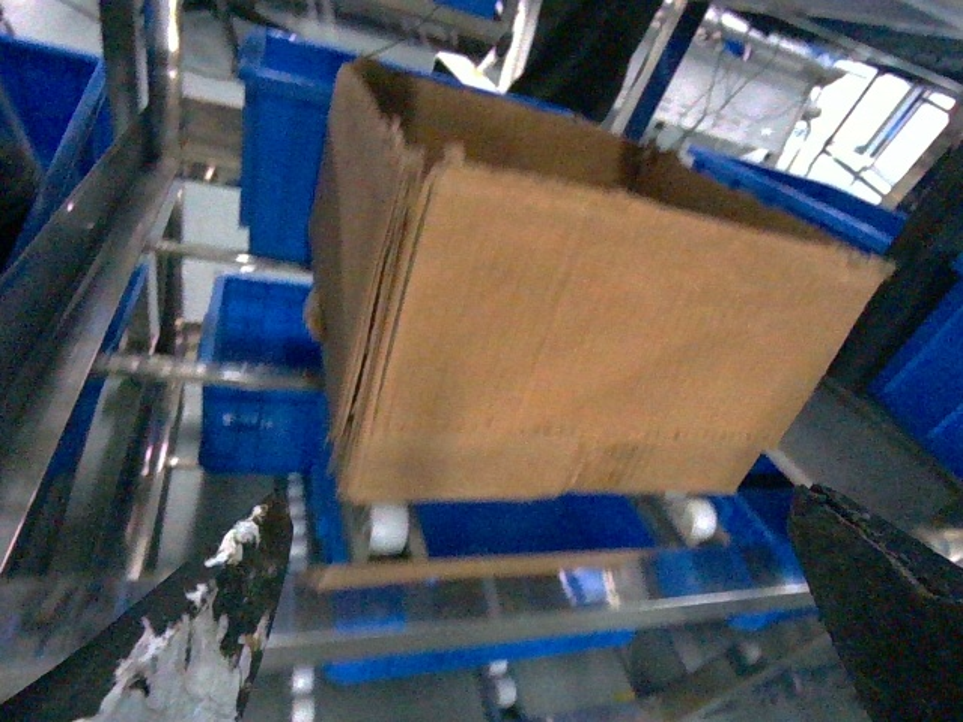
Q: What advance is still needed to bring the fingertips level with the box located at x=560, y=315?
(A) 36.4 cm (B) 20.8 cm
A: B
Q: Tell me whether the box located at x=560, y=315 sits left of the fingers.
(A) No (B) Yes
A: A
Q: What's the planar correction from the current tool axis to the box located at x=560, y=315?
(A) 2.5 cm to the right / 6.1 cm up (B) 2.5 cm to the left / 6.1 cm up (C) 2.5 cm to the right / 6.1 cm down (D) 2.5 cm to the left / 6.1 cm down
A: C
